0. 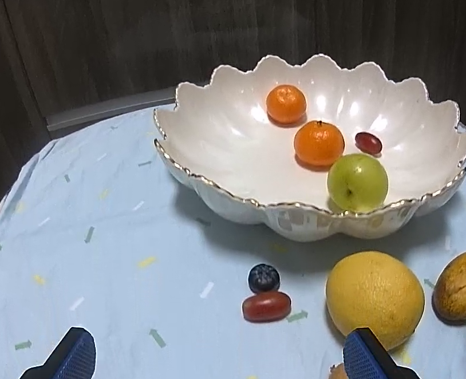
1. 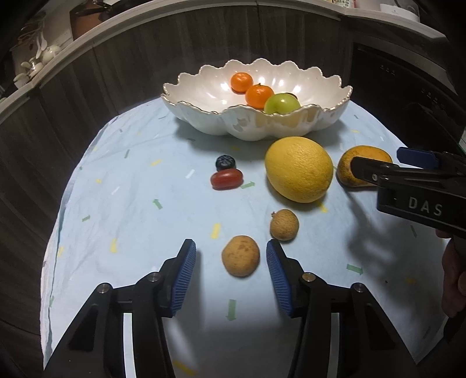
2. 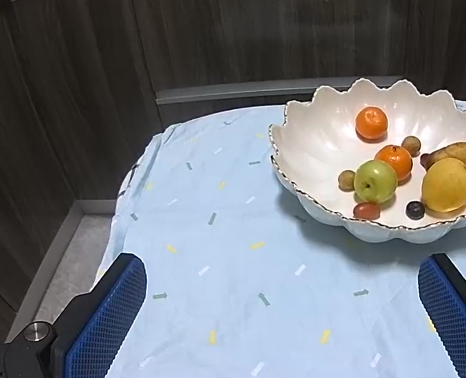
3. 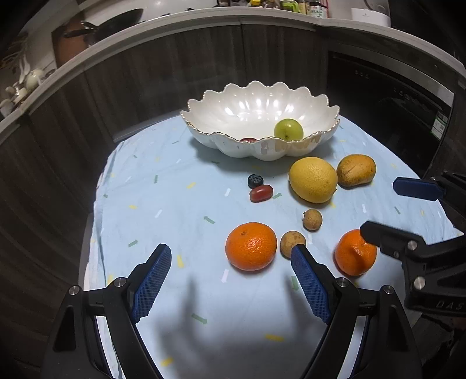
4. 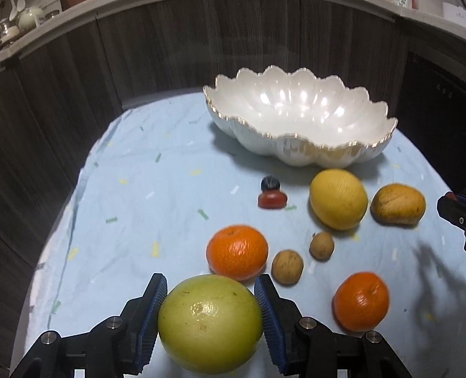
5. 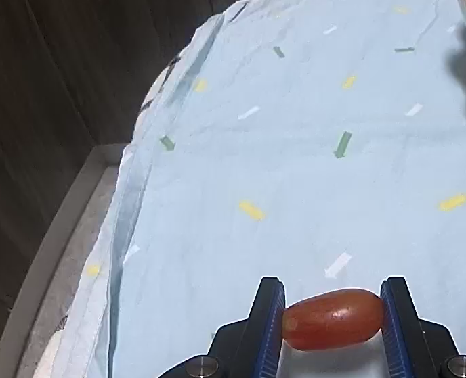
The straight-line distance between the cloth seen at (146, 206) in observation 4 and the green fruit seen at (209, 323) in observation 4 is 18.8 centimeters.
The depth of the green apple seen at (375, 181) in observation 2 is 35.8 centimeters.
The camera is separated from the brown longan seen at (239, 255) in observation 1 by 10.5 centimeters.
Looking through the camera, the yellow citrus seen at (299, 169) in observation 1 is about 11.9 centimeters away.
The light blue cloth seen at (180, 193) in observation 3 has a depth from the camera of 24.2 centimeters.
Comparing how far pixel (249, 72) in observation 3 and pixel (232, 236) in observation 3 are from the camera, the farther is pixel (249, 72) in observation 3.
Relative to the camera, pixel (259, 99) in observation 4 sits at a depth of 40.0 centimeters.
